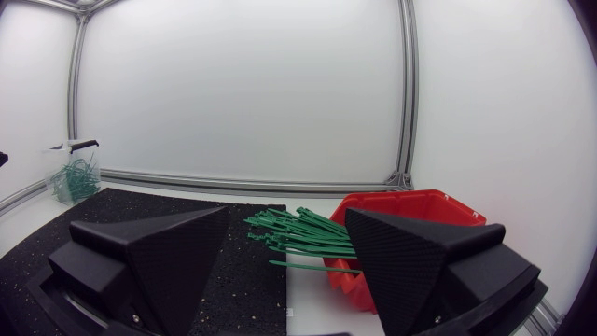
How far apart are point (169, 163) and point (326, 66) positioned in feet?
1.92

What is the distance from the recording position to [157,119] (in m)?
0.59

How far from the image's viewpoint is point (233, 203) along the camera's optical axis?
1.698ft

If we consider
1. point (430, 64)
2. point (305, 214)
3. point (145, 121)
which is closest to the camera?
point (305, 214)

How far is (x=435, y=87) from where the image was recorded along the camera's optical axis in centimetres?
45.7

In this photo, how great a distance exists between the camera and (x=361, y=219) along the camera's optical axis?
9.1 centimetres

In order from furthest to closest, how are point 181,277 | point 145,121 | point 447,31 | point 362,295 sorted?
1. point 145,121
2. point 447,31
3. point 362,295
4. point 181,277

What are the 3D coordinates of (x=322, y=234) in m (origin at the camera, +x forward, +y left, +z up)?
(0.280, -0.045, -0.108)

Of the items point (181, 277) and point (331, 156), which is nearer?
point (181, 277)

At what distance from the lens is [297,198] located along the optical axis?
0.60 m

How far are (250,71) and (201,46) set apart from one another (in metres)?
0.18

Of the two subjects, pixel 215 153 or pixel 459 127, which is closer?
pixel 459 127

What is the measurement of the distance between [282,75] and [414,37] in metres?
0.44

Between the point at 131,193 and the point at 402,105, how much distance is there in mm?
874

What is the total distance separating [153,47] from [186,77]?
188 millimetres

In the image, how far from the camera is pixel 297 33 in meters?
0.54

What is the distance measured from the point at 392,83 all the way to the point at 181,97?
0.66 m

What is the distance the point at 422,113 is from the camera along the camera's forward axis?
531mm

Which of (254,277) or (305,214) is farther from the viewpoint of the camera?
(305,214)

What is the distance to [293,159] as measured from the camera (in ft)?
2.07

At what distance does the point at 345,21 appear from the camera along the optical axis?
53.5cm

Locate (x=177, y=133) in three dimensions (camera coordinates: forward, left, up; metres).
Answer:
(0.605, 0.356, 0.075)

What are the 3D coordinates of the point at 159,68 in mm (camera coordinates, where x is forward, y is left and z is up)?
(553, 423, 289)
